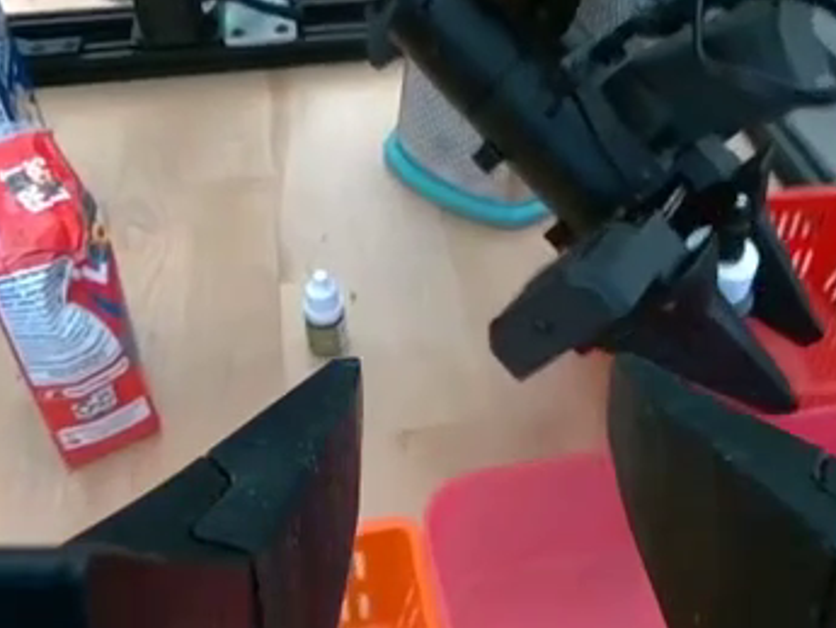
If you had to nudge the white cap at pixel x=323, y=294 out of the gripper's reach, which direction, left or right, in the camera frame would you nudge it?
Options: left | right
left
To open up the sideways distance to the white cap at pixel x=323, y=294, should the arm shift right or left as seen by the wrist camera?
Options: right | left
right
